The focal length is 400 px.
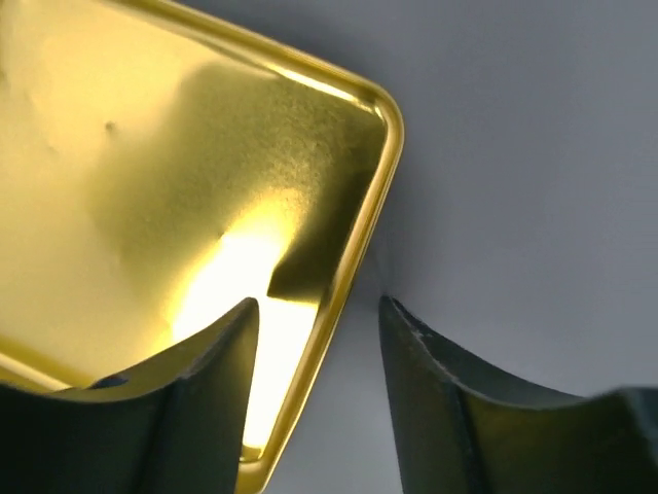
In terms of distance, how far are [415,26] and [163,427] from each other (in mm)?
128

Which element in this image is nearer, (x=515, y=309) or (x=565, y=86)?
(x=565, y=86)

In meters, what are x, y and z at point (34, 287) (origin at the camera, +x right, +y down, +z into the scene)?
(-0.131, 0.017, 0.177)

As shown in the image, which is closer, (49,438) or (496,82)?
(49,438)

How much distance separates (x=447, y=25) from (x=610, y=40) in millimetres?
47

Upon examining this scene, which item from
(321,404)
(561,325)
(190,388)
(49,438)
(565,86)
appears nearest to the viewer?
(49,438)

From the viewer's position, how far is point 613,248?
0.436ft

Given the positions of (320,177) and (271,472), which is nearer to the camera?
(320,177)

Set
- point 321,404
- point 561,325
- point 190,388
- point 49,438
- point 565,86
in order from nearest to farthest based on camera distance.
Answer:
point 49,438 → point 190,388 → point 565,86 → point 561,325 → point 321,404

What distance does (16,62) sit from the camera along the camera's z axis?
150 mm

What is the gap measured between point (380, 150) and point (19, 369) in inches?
7.68

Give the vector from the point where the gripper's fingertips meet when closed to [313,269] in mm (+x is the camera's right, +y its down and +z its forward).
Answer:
(-2, -13, 4)

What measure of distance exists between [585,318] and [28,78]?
22.4 centimetres

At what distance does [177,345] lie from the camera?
0.315 feet

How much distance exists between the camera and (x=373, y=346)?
0.157 m

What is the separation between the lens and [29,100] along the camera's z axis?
0.503 feet

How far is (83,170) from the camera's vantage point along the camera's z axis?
0.517 feet

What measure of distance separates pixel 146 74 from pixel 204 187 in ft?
0.145

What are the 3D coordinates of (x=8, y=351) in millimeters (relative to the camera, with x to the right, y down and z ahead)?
(-152, 48, 189)

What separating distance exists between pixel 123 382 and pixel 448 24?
13.0 centimetres

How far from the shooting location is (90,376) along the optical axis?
0.608 ft

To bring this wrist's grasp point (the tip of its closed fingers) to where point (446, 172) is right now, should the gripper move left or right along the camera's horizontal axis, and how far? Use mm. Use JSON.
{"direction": "right", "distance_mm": 43}

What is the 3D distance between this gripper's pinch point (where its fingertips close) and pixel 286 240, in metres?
0.027

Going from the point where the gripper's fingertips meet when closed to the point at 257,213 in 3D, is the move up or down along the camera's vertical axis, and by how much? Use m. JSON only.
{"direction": "up", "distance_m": 0.034}

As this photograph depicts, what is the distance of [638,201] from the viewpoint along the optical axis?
128 millimetres

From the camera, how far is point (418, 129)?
133 millimetres

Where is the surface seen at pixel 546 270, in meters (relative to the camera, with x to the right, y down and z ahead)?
(0.075, 0.007, 0.139)
